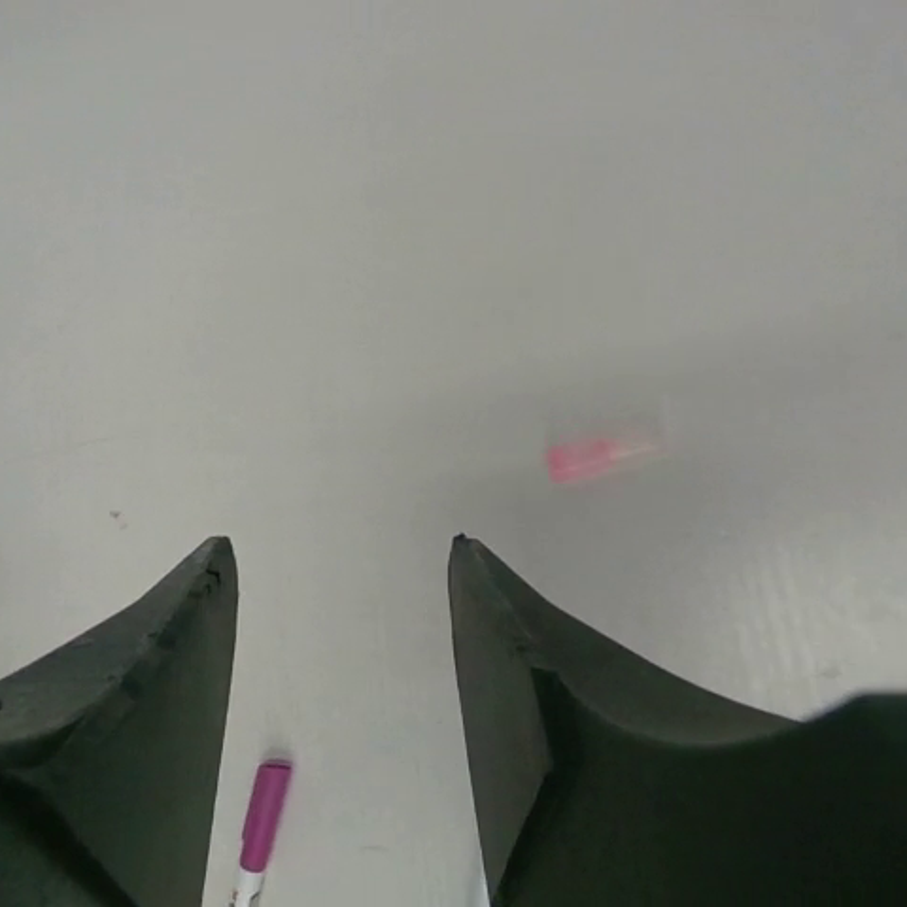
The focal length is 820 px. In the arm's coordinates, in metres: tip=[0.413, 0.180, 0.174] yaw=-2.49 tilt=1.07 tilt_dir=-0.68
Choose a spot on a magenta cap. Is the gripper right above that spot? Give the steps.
Magenta cap: pixel (271, 785)
Going straight down, the gripper lands at: (528, 566)
Offset right in the image ≈ -0.101 m
Offset up in the image ≈ -0.083 m
Image right, in the arm's axes = (cos(yaw), sin(yaw)) = (cos(-2.49), sin(-2.49)) = (-0.795, -0.606)
Image up, in the arm's axes = (-sin(yaw), cos(yaw)) = (0.606, -0.795)
Move = offset right × image right + offset up × image up = -0.101 × (-0.795, -0.606) + (-0.083) × (0.606, -0.795) = (0.030, 0.127) m
Goal = tip + move = (0.413, 0.180) + (0.030, 0.127) = (0.443, 0.307) m
Length of the move = √(0.030² + 0.127²) = 0.130 m
Lined up (within 0.02 m)? 0.130 ≥ 0.02, so no
